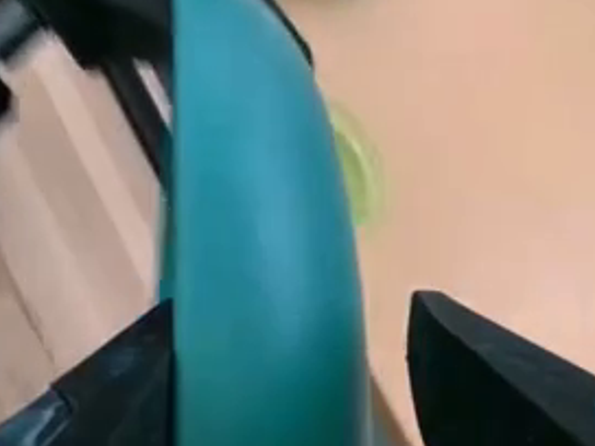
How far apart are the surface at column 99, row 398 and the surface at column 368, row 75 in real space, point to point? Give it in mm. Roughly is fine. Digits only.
726
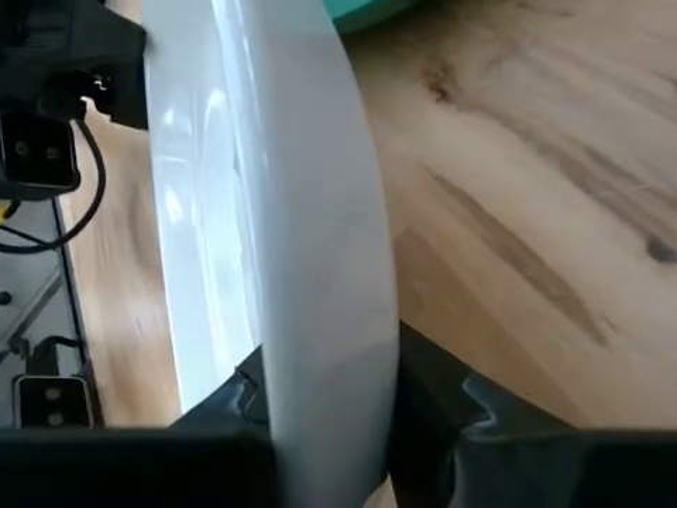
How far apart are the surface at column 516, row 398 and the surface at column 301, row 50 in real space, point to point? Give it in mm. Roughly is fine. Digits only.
61
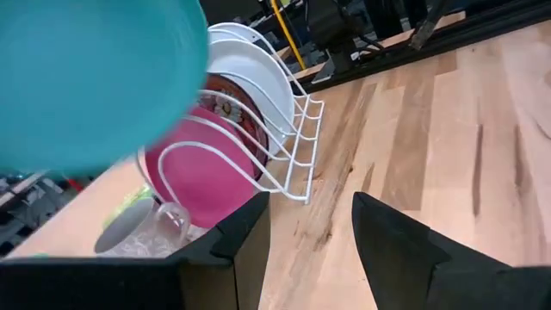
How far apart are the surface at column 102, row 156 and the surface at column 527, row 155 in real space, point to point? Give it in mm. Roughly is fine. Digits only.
406
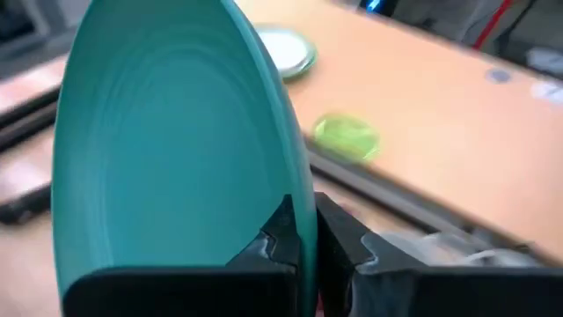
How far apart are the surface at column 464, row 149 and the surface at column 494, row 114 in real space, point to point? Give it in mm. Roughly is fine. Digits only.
198
